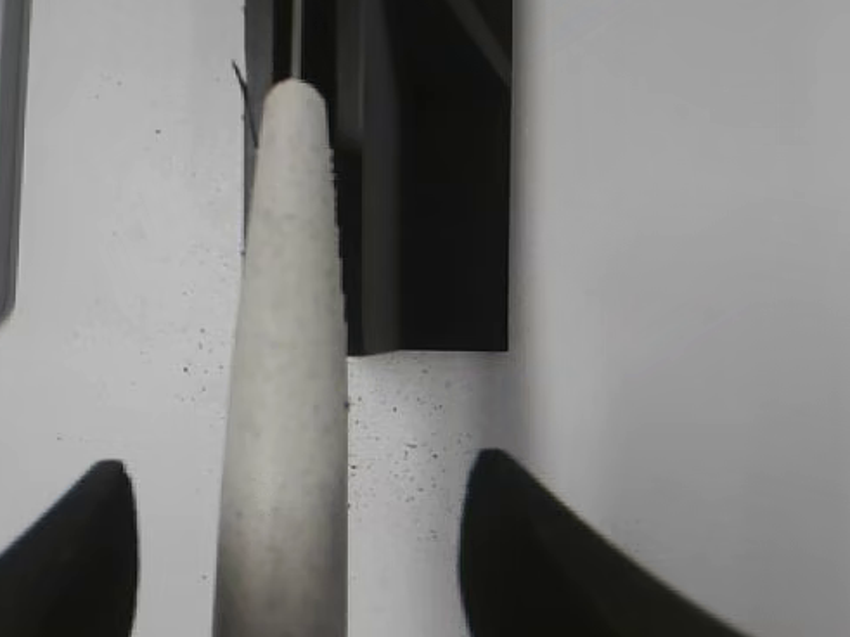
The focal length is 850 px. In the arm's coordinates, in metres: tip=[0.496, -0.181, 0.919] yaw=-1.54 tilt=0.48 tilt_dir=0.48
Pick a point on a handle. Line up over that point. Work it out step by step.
Handle: pixel (286, 397)
Spot straight below the gripper: (301, 523)
Offset right in the picture ≈ 0.000 m
Offset up in the picture ≈ 0.019 m
Picture right, in the arm's axes = (cos(yaw), sin(yaw)) = (cos(-1.54), sin(-1.54)) = (0.031, -1.000)
Picture up, in the arm's axes = (-sin(yaw), cos(yaw)) = (1.000, 0.031)
Move = offset right × picture right + offset up × picture up = 0.000 × (0.031, -1.000) + 0.019 × (1.000, 0.031) = (0.019, 0.001) m
Goal = tip + move = (0.496, -0.181) + (0.019, 0.001) = (0.515, -0.180) m
Distance to move = √(0.019² + 0.001²) = 0.019 m
Already lined up (within 0.02 m)? 0.019 < 0.02, so yes
